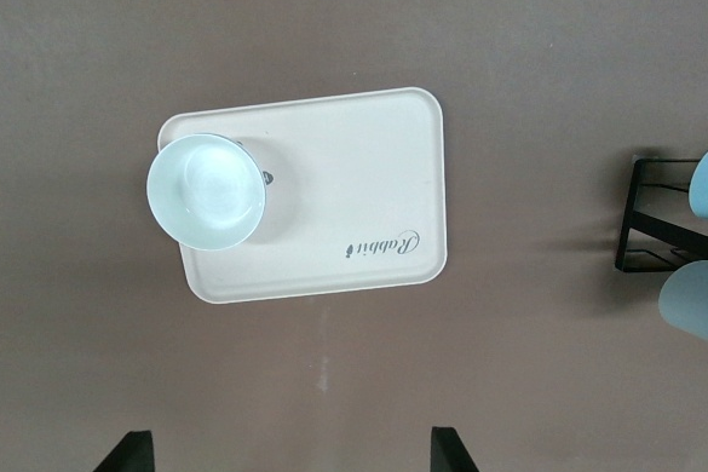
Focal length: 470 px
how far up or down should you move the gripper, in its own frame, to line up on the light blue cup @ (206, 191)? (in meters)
Move 0.106 m up.
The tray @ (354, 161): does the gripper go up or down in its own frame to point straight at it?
Shift up.
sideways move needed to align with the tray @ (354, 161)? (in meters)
It's 0.042 m right.
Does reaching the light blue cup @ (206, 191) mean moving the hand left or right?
The answer is left.
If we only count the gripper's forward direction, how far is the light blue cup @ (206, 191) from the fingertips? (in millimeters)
Looks like 361 mm.
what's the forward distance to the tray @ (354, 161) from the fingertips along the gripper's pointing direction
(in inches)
The tray @ (354, 161): 14.5 in.
